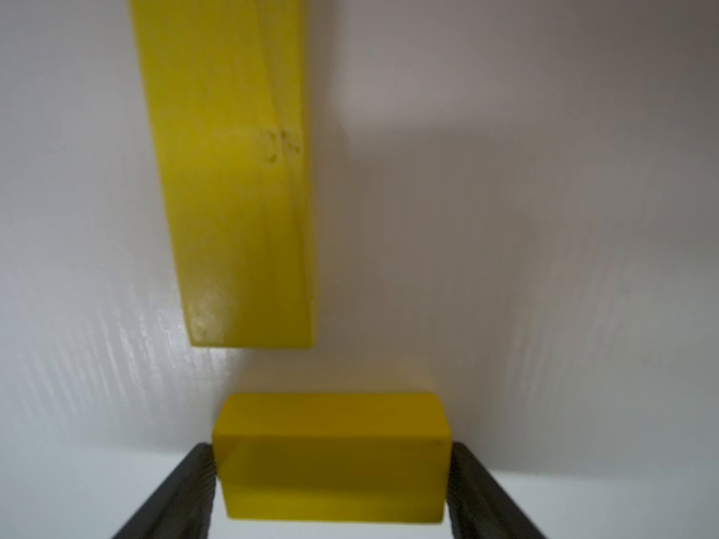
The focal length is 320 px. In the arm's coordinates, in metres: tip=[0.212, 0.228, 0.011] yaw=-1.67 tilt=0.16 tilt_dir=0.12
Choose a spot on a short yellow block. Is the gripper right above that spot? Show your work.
Short yellow block: at (331, 478)
Spot straight below the gripper: (323, 469)
Gap right in the picture ≈ 0.002 m
Gap up in the picture ≈ 0.007 m (as if seen from straight overhead; perspective puts the point's pixel below the landing spot)
Picture right, in the arm's axes = (cos(yaw), sin(yaw)) = (cos(-1.67), sin(-1.67)) = (-0.099, -0.995)
Picture up, in the arm's axes = (-sin(yaw), cos(yaw)) = (0.995, -0.099)
Move = gap right × picture right + gap up × picture up = 0.002 × (-0.099, -0.995) + 0.007 × (0.995, -0.099) = (0.007, -0.003) m
Target = tip + move = (0.212, 0.228) + (0.007, -0.003) = (0.219, 0.225) m
Length of the move = √(0.007² + (-0.003)²) = 0.008 m
Lined up (within 0.02 m)? 0.008 < 0.02, so yes
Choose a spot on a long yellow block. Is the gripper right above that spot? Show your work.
Long yellow block: at (233, 174)
Spot straight below the gripper: (323, 469)
Gap right in the picture ≈ -0.019 m
Gap up in the picture ≈ 0.077 m
Picture right, in the arm's axes = (cos(yaw), sin(yaw)) = (cos(-1.67), sin(-1.67)) = (-0.099, -0.995)
Picture up, in the arm's axes = (-sin(yaw), cos(yaw)) = (0.995, -0.099)
Move = gap right × picture right + gap up × picture up = -0.019 × (-0.099, -0.995) + 0.077 × (0.995, -0.099) = (0.078, 0.011) m
Target = tip + move = (0.212, 0.228) + (0.078, 0.011) = (0.290, 0.239) m
Length of the move = √(0.078² + 0.011²) = 0.079 m
Lined up (within 0.02 m)? 0.079 ≥ 0.02, so no
